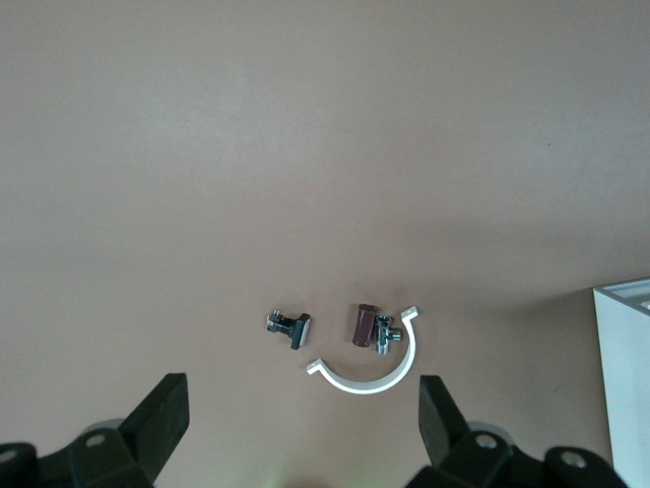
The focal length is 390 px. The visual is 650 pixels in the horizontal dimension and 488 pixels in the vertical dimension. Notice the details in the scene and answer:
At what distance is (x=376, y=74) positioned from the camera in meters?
0.556

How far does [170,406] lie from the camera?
0.444 ft

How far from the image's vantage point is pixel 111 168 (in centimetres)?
60.3

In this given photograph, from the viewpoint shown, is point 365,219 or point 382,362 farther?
point 382,362

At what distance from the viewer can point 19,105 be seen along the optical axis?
592 mm

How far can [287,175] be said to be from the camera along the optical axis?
591mm

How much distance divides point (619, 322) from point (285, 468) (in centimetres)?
57.4

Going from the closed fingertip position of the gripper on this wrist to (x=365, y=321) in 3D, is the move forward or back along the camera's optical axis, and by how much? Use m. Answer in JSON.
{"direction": "forward", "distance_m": 0.441}

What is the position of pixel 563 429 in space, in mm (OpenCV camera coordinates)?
(387, 298, 641)

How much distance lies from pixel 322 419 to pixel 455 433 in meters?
0.601

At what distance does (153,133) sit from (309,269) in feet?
1.025

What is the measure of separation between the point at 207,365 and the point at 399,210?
0.405m

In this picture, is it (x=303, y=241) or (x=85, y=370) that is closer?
(x=303, y=241)

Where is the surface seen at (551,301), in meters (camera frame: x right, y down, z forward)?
(0.345, 0.082, 0.603)

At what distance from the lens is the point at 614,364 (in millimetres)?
575

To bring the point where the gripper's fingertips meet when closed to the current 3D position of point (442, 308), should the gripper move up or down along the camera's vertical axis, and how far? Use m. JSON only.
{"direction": "down", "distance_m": 0.032}

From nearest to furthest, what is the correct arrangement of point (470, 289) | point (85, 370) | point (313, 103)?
point (313, 103) → point (470, 289) → point (85, 370)

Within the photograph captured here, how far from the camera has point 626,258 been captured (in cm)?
58.4

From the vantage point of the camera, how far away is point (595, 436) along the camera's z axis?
2.100 feet

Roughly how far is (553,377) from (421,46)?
0.546 metres

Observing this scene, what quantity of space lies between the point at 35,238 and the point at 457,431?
2.404ft

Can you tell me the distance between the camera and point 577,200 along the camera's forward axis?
57.2cm

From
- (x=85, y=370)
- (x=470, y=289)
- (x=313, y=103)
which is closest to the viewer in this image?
(x=313, y=103)

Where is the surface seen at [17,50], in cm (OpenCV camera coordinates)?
(-45.7, -29.1, 57.7)

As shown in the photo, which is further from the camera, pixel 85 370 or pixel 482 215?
pixel 85 370

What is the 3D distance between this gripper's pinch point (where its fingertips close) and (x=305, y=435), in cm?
57.1

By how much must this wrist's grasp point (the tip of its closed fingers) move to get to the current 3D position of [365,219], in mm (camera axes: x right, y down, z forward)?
(66, -107, 433)
